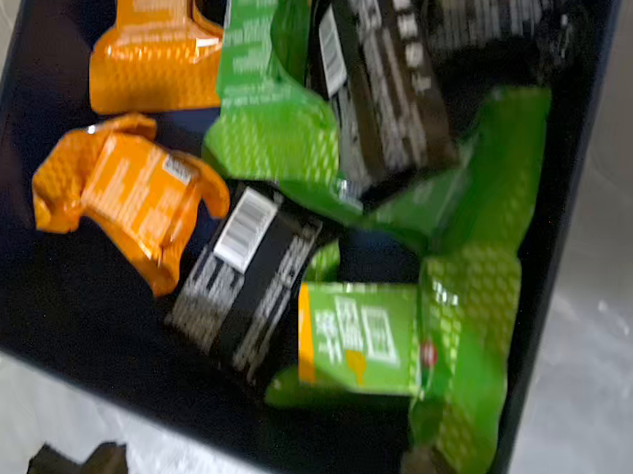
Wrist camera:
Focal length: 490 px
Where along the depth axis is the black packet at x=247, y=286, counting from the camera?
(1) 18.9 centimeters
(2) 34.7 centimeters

1

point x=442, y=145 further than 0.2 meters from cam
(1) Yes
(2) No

2

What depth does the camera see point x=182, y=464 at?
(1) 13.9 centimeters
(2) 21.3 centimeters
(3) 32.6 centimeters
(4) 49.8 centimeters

2

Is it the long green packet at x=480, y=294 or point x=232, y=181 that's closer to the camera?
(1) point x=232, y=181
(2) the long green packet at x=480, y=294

2

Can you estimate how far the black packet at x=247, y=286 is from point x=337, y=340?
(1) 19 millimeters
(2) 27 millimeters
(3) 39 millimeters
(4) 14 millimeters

3

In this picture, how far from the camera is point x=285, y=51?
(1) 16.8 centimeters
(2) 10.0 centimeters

1

